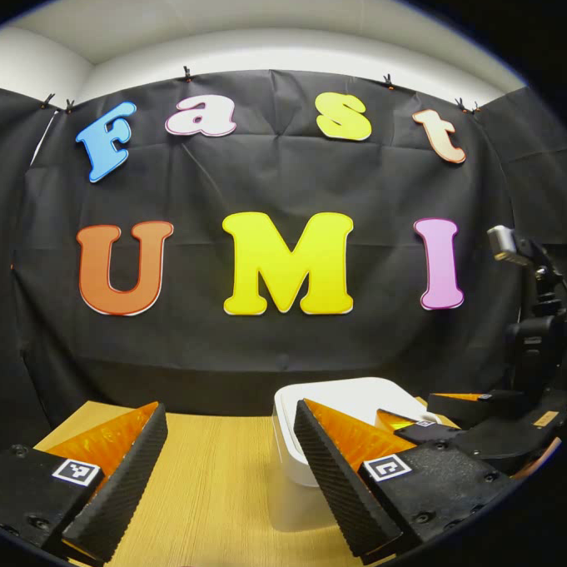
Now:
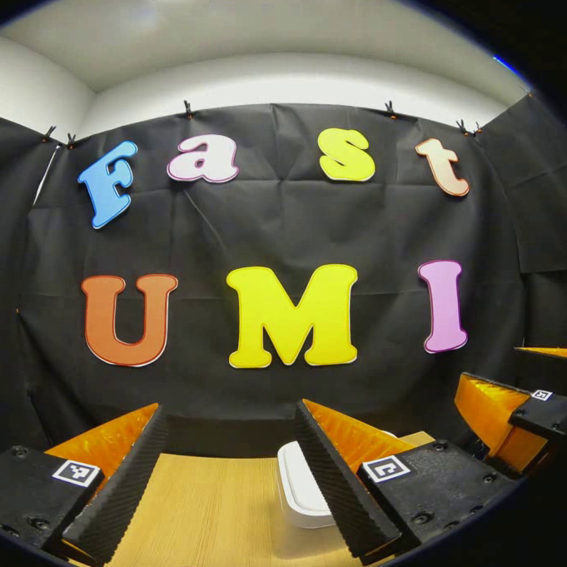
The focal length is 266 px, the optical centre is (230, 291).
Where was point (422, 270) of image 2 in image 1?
[418, 225]
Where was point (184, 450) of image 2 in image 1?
[178, 407]
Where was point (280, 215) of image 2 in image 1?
[276, 166]
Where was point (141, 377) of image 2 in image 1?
[135, 327]
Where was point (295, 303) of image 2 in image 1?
[291, 248]
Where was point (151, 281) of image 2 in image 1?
[147, 228]
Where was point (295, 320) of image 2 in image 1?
[290, 266]
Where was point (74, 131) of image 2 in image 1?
[73, 97]
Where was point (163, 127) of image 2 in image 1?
[162, 90]
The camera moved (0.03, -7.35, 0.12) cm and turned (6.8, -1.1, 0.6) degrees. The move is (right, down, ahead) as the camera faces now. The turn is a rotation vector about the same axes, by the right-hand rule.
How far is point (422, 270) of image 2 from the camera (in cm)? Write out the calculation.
In image 1: (418, 225)
Lens distortion: too large to triangulate
Depth ≈ 58.9 cm
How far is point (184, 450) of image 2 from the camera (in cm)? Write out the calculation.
In image 1: (178, 407)
Lens distortion: too large to triangulate
Depth ≈ 63.8 cm
